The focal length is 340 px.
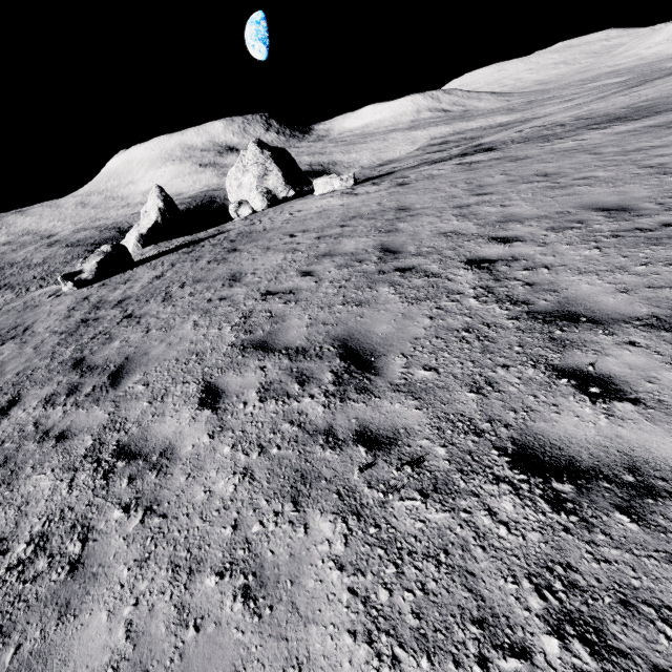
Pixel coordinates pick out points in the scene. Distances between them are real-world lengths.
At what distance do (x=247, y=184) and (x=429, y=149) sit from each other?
51.3 metres

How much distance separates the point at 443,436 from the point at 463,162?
56.5 feet

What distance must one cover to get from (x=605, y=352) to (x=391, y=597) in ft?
9.74

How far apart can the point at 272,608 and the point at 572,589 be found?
1752 millimetres

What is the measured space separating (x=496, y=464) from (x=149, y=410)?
4106 millimetres

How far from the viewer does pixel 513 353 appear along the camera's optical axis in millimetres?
3596

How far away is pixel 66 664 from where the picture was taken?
6.97 feet

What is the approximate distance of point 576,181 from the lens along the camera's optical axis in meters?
8.30

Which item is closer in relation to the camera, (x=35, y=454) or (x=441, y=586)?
(x=441, y=586)

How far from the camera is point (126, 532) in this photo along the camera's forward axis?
2855mm

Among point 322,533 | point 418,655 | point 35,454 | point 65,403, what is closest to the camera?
point 418,655

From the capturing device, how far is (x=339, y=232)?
10.3 meters

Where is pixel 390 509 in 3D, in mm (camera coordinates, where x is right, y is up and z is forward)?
(399, -1281, 2477)

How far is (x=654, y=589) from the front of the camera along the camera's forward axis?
1.76 m

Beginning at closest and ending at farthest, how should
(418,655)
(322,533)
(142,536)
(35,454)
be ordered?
(418,655)
(322,533)
(142,536)
(35,454)

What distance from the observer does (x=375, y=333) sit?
183 inches

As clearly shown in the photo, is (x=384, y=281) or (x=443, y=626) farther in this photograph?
(x=384, y=281)

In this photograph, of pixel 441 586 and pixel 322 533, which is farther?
pixel 322 533

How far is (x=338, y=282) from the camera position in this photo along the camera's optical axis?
6645 mm

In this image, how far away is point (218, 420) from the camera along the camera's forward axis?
3855 mm

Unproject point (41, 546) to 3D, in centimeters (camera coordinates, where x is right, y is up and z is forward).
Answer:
(-259, -185, 296)

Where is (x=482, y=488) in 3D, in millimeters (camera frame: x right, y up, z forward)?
(1063, -1109, 2439)

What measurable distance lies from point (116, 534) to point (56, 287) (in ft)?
64.1
